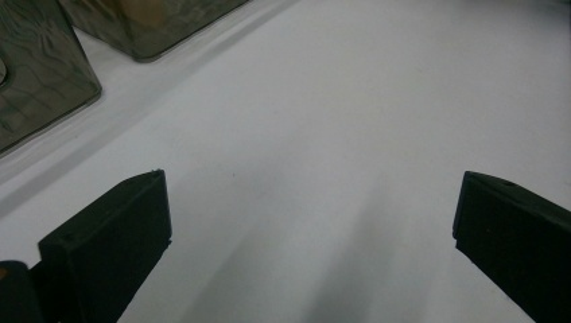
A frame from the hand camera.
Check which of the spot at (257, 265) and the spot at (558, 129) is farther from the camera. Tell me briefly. The spot at (558, 129), by depth.
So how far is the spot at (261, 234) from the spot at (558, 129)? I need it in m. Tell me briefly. I get 0.21 meters.
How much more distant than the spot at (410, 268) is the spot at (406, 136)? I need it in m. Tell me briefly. 0.05 meters farther.
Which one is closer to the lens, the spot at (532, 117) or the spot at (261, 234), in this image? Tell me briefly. That's the spot at (261, 234).
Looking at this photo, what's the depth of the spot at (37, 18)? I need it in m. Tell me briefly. Roughly 0.13 meters.
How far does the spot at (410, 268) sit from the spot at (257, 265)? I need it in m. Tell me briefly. My estimate is 0.07 meters.
